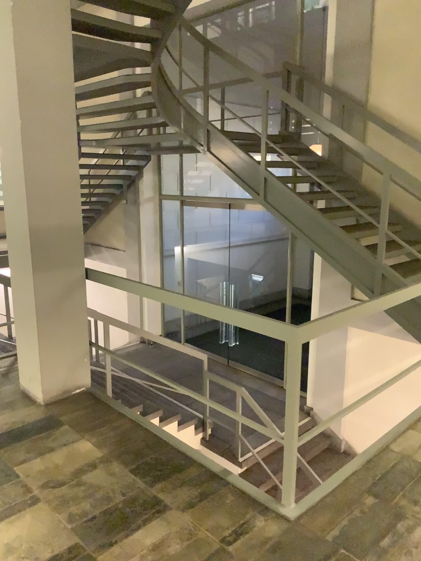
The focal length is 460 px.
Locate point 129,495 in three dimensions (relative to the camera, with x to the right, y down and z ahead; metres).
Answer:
(-0.39, 1.08, 2.26)

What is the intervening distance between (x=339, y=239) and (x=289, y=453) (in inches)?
100

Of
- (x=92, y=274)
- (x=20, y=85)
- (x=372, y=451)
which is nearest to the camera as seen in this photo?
(x=372, y=451)

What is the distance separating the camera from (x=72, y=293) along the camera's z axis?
10.5 feet

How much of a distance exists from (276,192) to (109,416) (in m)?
2.68

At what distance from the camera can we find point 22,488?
2.31 m

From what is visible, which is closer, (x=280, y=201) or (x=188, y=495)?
(x=188, y=495)

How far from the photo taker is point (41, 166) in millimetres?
2955

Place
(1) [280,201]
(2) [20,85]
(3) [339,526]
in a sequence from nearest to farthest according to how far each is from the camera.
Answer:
(3) [339,526], (2) [20,85], (1) [280,201]

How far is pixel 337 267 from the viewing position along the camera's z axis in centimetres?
426

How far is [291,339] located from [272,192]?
9.26 ft

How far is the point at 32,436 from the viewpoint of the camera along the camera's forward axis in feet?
9.13

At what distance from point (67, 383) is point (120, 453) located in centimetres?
90

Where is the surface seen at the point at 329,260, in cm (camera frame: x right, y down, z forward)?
(110, -13, 430)

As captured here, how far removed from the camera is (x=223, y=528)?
2066mm

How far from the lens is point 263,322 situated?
2141mm

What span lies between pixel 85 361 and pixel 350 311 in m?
2.02

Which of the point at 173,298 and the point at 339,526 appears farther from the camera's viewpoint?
the point at 173,298

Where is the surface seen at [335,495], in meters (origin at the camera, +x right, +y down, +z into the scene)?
(0.62, 1.09, 2.28)

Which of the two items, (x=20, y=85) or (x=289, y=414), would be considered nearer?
(x=289, y=414)

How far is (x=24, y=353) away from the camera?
335 cm

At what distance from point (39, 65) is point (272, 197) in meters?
2.52

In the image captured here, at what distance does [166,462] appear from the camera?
99.1 inches
